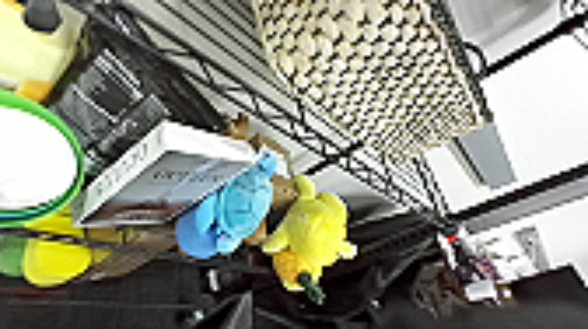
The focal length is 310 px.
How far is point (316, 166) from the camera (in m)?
1.06
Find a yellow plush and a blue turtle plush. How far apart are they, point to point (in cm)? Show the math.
Yellow plush: at (306, 243), depth ≈ 78.0 cm
Blue turtle plush: at (211, 229), depth ≈ 63.7 cm
Difference across the image ≈ 20.8 cm
Depth difference = 78.0 − 63.7 = 14.3 cm
Total distance = √(difference across the image² + depth difference²) = √(20.8² + 14.3²) = 25.2 cm
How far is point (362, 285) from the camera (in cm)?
116.1
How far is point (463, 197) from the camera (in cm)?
163.8
